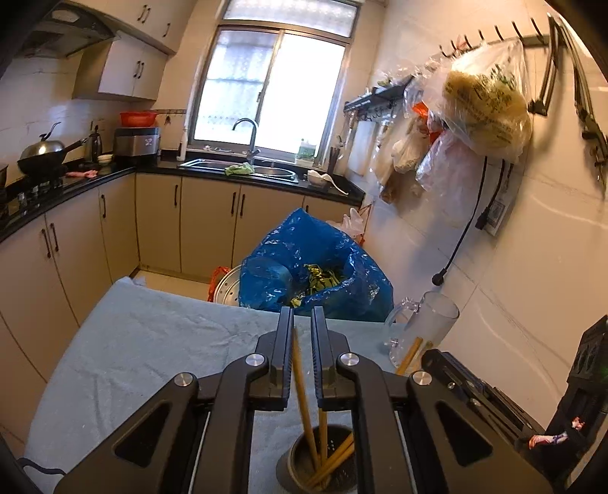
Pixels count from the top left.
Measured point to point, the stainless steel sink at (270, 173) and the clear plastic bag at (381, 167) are 749 millimetres apart.
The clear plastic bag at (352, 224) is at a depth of 1134 millimetres.
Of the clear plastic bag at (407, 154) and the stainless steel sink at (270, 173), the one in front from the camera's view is the clear plastic bag.
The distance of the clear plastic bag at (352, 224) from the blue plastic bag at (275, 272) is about 595 millimetres.
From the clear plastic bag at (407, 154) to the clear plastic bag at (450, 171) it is 259 millimetres.
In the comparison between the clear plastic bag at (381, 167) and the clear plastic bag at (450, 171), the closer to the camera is the clear plastic bag at (450, 171).
